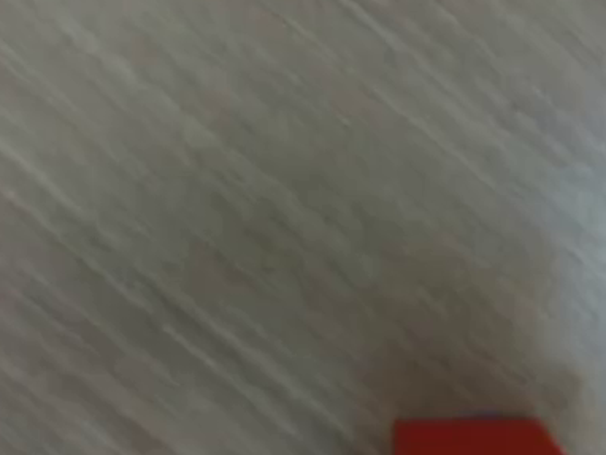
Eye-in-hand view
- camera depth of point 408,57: 156 millimetres
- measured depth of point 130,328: 161 millimetres
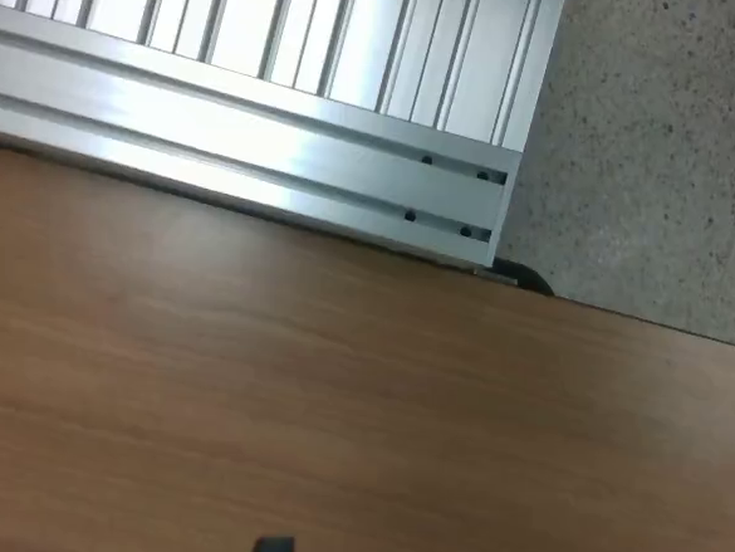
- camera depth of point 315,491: 440 millimetres
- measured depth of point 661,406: 454 millimetres
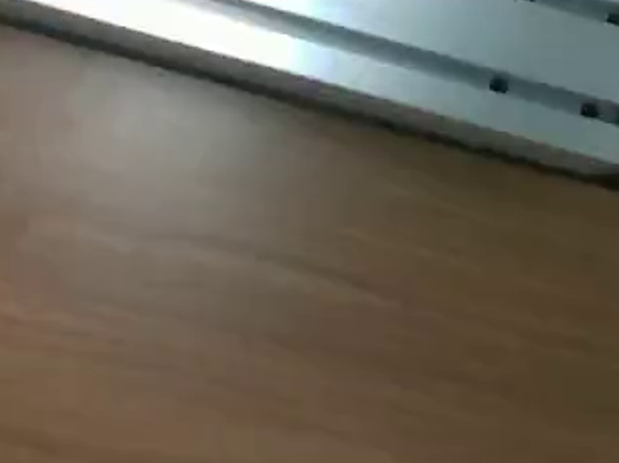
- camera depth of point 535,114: 370 millimetres
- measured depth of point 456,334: 433 millimetres
